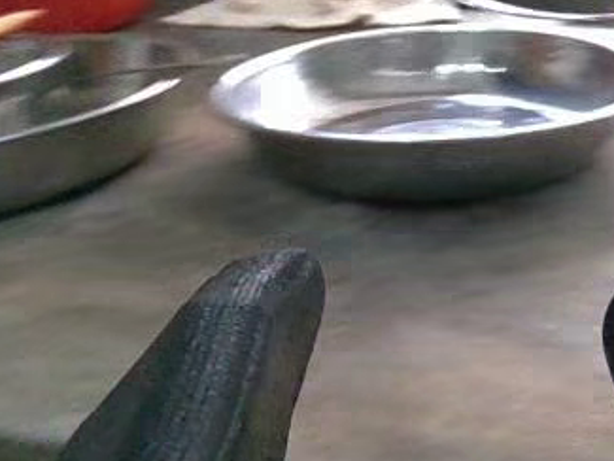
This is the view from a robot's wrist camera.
Looking at pixel (191,165) and pixel (563,418), the camera sits closer to pixel (563,418).
Pixel (514,441) has a depth from the camera of 14.5 cm.
Pixel (601,61) sits 28.9 cm from the camera.
The actual distance between pixel (221,165) and pixel (514,441) is close to 18.4 cm.
